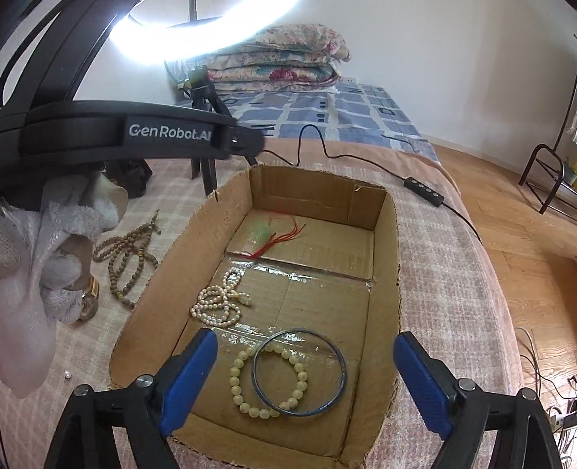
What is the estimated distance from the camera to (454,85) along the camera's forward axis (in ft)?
3.586

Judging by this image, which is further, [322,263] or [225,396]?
[322,263]

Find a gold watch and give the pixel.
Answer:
(87, 301)

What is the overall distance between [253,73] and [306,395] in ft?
3.679

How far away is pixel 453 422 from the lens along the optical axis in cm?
4.5

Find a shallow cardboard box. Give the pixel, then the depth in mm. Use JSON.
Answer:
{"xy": [386, 240], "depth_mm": 223}

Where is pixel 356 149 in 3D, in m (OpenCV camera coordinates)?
(0.130, -0.169, 0.458)

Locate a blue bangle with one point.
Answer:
(299, 371)

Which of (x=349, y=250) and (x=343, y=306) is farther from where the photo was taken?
(x=349, y=250)

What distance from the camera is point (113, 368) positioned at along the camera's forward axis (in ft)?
0.380

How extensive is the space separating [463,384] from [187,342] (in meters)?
0.203

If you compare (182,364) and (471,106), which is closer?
(182,364)

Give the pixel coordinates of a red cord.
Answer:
[266, 246]

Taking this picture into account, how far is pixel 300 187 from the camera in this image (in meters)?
0.284

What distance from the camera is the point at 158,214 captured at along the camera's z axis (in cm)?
33.1

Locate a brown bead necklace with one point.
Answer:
(128, 260)

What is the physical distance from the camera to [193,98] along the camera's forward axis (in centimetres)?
26.5

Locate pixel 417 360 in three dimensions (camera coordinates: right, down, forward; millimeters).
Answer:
(50, 48, 78)

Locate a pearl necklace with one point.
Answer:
[218,299]

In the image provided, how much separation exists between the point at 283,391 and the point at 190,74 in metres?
0.348

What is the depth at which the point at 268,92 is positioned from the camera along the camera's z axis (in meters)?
0.943

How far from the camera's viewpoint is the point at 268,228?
0.944 feet

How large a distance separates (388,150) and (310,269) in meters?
0.361
